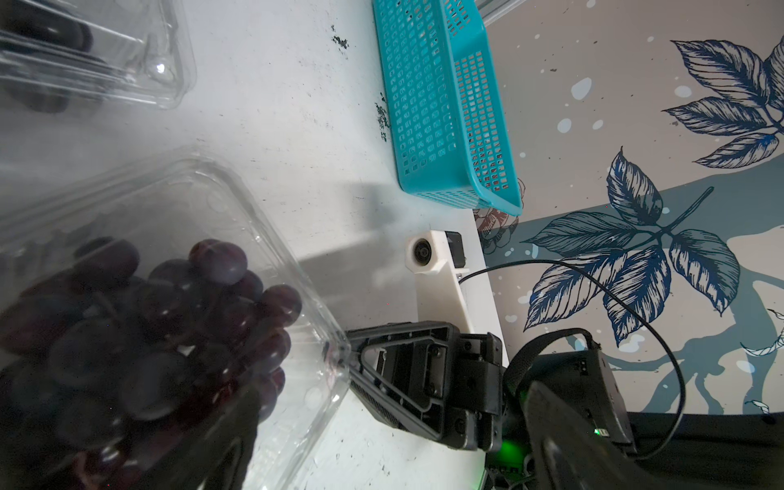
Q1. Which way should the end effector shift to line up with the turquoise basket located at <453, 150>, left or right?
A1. right

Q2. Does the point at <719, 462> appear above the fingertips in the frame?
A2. no

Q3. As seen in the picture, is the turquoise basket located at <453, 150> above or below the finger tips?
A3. above

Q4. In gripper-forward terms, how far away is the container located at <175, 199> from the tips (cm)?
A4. 8.6 cm

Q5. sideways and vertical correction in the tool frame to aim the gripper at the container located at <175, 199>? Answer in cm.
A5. 12.1 cm left; 3.7 cm up

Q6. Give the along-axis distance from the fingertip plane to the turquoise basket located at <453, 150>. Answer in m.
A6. 0.237 m

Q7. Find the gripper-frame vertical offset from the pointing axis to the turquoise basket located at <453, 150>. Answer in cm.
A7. 3.5 cm up

